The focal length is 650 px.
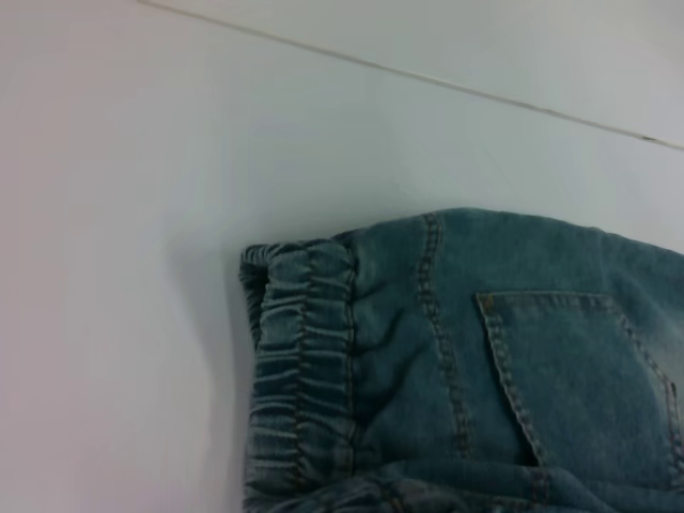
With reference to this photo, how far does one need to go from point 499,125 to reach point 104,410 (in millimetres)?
302

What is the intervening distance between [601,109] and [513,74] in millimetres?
88

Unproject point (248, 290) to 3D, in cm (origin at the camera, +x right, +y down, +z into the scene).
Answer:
(-3.9, 1.4, 28.9)

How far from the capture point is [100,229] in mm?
267

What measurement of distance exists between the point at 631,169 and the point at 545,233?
14.9cm

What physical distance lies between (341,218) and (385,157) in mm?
54

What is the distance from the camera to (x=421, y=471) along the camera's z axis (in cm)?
27.7

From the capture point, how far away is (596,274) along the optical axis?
39.9 cm

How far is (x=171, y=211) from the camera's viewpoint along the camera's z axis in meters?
0.286

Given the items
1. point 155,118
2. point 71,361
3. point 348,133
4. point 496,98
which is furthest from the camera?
point 496,98

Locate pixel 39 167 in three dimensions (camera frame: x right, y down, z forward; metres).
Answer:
(-0.118, -0.037, 0.263)

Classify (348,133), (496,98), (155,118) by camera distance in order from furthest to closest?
(496,98)
(348,133)
(155,118)

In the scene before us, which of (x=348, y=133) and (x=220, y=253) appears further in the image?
(x=348, y=133)

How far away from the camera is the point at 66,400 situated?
0.793ft

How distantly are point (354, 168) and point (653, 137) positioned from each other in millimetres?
302

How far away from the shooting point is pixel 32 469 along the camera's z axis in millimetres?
228

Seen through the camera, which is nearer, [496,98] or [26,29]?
[26,29]

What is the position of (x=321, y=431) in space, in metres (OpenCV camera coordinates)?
(-0.006, 0.069, 0.262)

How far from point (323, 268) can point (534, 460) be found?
0.460 ft

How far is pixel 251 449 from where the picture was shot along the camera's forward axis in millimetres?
255

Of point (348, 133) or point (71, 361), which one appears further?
point (348, 133)

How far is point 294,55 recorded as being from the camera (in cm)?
35.8

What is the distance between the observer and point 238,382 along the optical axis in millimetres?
275
